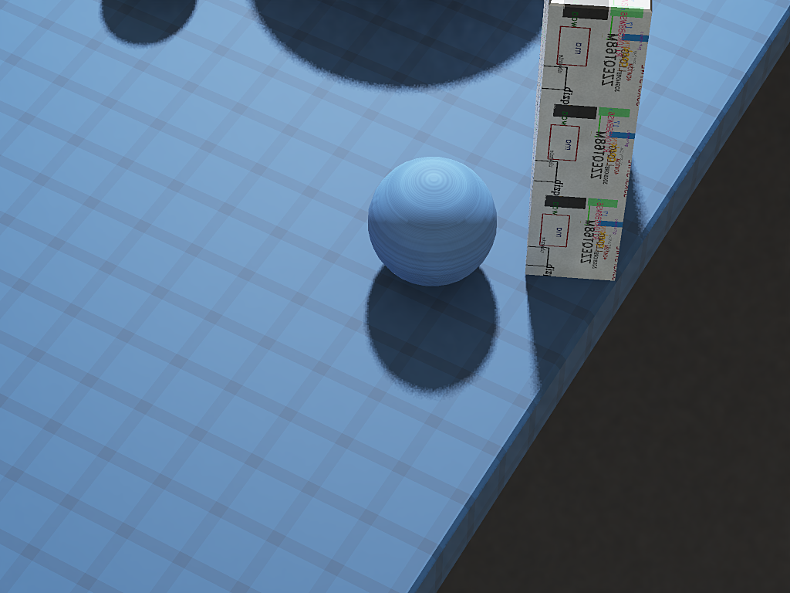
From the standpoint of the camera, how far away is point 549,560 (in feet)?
5.426

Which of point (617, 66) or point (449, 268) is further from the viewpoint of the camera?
point (449, 268)

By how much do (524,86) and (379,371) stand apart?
0.169m

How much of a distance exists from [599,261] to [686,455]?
79.2 cm

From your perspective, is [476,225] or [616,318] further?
[616,318]

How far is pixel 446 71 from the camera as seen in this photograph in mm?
1024

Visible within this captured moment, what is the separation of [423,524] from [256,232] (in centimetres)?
16.0

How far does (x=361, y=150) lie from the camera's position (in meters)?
0.995

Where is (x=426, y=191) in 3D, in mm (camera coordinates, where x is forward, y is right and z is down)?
(913, 12, -42)

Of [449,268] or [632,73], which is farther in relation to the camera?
[449,268]

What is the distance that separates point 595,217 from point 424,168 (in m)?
0.072

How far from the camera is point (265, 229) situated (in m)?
0.967

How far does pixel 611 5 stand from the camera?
828mm

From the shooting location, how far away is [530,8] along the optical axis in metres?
1.049

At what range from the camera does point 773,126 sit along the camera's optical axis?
1914 millimetres

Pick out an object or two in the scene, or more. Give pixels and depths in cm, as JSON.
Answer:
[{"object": "ball", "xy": [432, 221], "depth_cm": 91.0}]

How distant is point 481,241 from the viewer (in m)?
0.921

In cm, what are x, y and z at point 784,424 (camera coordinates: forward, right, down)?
(172.9, 29.5, 9.6)
